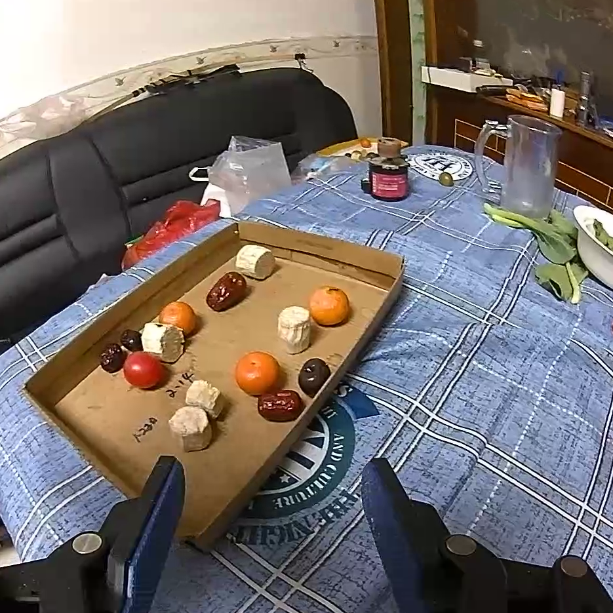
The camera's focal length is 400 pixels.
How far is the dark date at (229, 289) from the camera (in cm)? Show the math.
Physical size ≈ 4.4 cm
Edge pixels: (211, 308), (243, 276)
Apparent size = √((243 - 211)² + (308 - 276)²) = 45 px
Distance from the camera = focal length · physical size / apparent size = 400 · 4.4 / 45 = 39.1 cm
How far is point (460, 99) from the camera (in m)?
0.969
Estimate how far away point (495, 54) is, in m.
0.908
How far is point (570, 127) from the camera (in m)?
0.670
